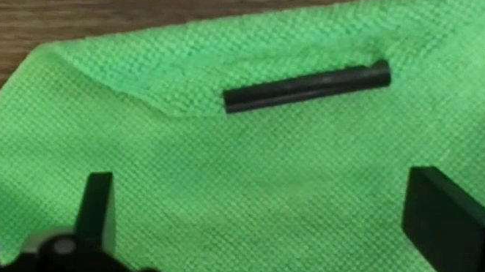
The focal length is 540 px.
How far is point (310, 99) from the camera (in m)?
0.175
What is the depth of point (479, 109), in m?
0.172
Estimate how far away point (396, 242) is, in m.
0.174
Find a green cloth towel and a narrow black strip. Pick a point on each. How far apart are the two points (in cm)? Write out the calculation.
Green cloth towel: pixel (261, 191), depth: about 17.9 cm
Narrow black strip: pixel (358, 77), depth: about 17.1 cm
Difference in the image plane: about 4.7 cm
Depth difference = 17.9 - 17.1 = 0.8 cm
Straight-line distance = sqrt(difference in the image plane^2 + depth difference^2) = sqrt(4.7^2 + 0.8^2) = 4.8 cm
